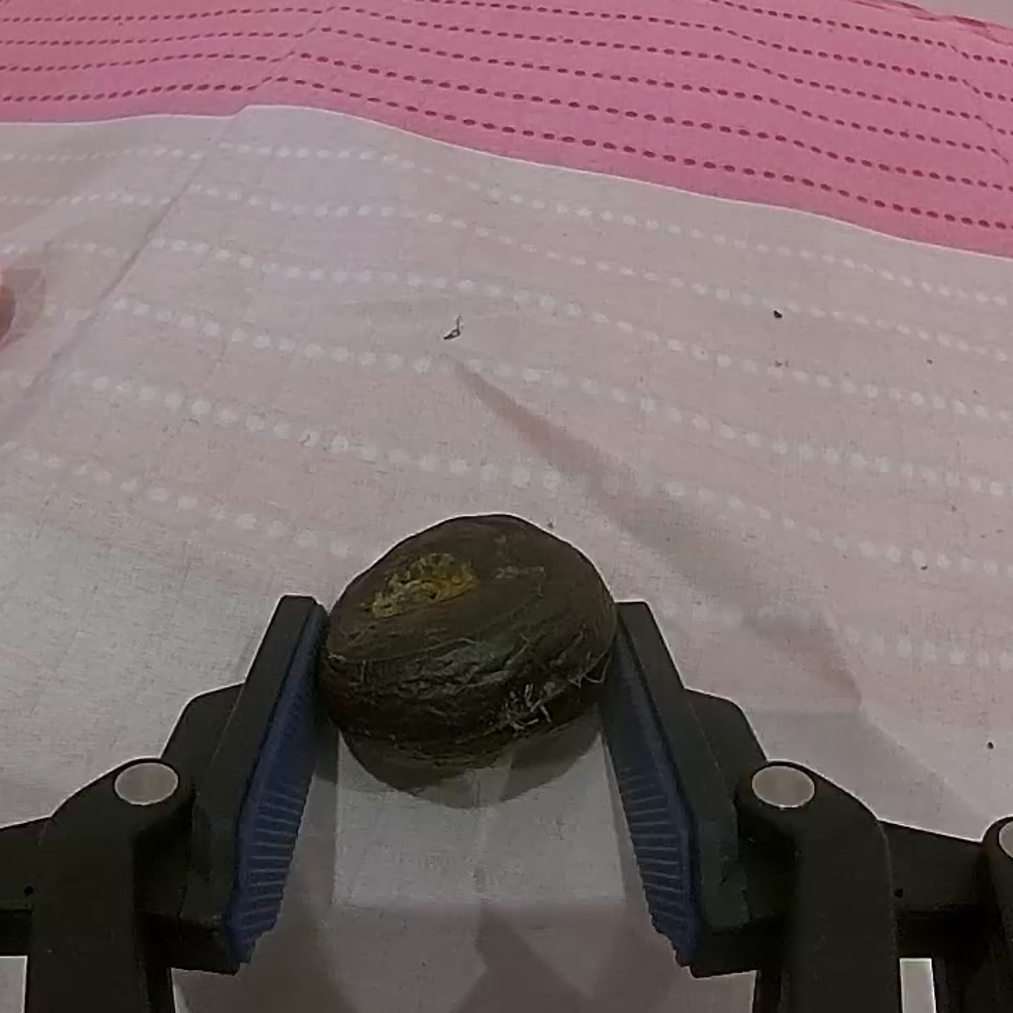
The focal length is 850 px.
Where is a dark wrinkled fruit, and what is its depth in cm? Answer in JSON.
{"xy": [465, 647], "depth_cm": 9.9}
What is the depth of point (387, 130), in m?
0.216
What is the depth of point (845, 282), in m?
0.187
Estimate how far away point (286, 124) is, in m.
0.218
